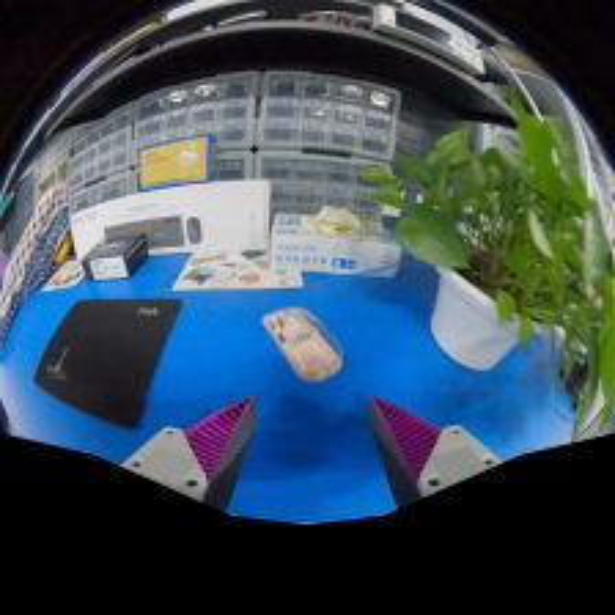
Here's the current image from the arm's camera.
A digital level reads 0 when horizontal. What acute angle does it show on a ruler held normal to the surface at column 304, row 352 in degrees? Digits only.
86
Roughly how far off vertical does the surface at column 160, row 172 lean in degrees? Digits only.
2
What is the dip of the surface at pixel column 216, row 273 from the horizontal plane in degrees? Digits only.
2
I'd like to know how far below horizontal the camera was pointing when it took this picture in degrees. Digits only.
37
